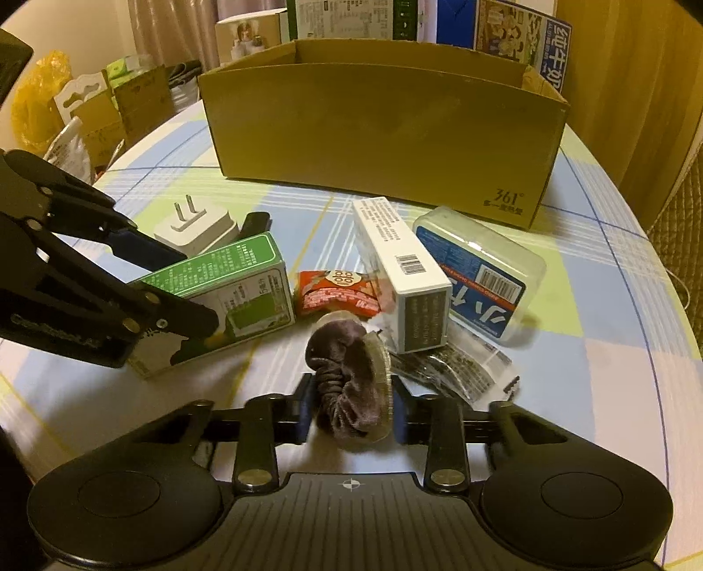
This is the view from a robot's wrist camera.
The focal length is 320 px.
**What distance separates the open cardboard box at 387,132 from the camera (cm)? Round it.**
25 centimetres from the camera.

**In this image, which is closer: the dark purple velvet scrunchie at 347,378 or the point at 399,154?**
The dark purple velvet scrunchie at 347,378 is nearer.

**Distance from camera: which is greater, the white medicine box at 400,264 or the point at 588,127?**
The farther one is the point at 588,127.

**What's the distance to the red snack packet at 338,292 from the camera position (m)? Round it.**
The red snack packet at 338,292 sits about 0.21 metres away.

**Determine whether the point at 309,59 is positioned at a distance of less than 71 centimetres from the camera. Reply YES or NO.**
YES

